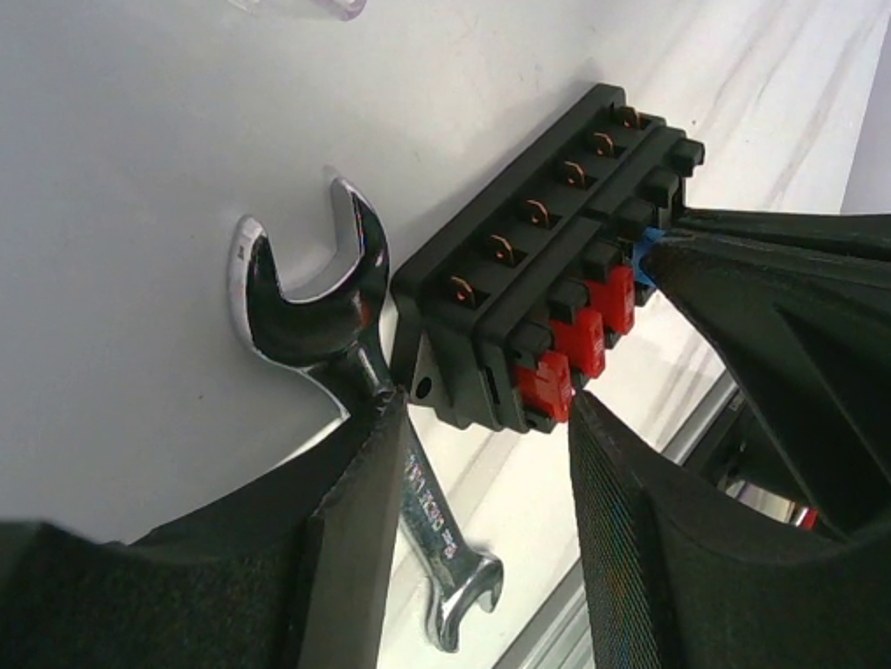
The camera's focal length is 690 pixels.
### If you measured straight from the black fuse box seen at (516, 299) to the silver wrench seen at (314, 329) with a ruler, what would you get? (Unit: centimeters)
4.5 cm

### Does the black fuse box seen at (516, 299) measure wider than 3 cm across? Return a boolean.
True

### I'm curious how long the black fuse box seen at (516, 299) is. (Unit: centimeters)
10.1 cm

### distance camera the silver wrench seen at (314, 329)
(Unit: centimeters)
12.9 cm

